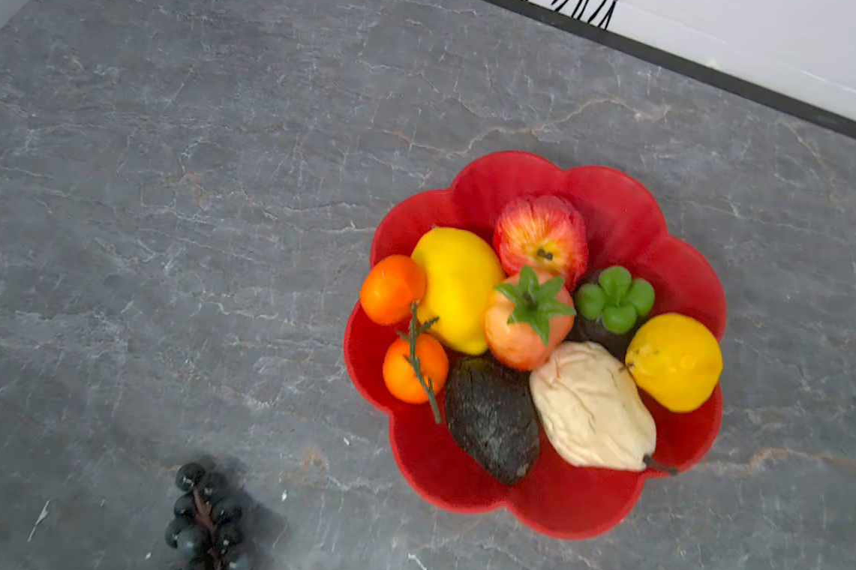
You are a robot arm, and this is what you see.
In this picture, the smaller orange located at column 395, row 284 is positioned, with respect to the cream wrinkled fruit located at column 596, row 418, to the left.
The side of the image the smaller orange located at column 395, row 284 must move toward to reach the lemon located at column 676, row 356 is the right.
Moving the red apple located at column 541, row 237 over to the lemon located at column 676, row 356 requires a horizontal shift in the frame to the right.
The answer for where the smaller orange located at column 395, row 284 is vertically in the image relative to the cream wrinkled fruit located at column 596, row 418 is up.
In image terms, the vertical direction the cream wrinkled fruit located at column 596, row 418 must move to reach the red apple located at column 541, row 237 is up.
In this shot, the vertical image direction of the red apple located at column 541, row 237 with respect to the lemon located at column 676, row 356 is up.
